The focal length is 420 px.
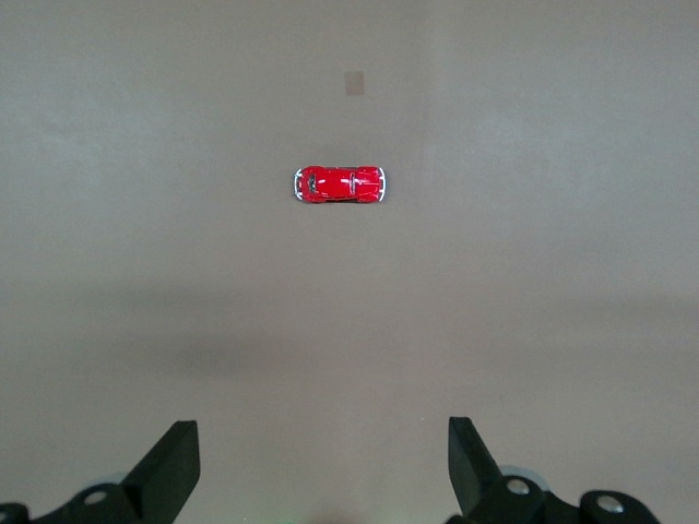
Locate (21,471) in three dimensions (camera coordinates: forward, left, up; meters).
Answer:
(0.613, 0.483, -0.298)

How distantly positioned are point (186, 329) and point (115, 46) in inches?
14.78

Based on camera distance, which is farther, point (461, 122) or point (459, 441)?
point (461, 122)

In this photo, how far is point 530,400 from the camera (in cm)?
61.3

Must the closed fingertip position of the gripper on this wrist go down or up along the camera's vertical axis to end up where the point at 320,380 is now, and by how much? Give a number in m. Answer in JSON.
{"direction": "down", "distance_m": 0.100}

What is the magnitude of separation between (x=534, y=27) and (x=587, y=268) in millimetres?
324

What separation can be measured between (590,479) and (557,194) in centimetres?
43.3

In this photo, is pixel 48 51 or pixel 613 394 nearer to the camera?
pixel 48 51

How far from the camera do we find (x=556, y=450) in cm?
62.6

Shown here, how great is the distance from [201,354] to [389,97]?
1.415 feet

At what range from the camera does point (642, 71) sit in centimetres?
54.6

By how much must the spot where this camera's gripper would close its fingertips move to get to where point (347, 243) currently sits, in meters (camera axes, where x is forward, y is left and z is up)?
(0.409, -0.003, 0.093)

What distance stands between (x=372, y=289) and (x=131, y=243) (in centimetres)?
33.2

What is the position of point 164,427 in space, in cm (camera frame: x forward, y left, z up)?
(60.8, 27.3, -23.2)

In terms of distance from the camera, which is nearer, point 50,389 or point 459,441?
point 459,441

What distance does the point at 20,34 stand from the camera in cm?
52.4

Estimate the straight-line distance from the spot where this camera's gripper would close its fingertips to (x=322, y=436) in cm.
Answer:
48.9

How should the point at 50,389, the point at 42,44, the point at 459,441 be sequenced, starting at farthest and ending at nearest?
the point at 50,389 > the point at 42,44 > the point at 459,441

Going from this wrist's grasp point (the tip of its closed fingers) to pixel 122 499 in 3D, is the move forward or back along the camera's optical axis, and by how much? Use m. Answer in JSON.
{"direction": "back", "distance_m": 0.061}

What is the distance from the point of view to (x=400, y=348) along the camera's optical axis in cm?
59.7

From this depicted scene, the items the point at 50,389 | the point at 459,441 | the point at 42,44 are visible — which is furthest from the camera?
the point at 50,389

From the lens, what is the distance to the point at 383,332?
1.945 feet

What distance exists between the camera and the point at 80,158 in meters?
0.55

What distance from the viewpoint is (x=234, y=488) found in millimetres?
626

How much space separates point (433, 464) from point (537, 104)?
527mm

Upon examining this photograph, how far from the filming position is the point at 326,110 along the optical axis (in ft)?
1.79

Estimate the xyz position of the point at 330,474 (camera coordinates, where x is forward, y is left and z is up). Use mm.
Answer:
(626, 33, -308)
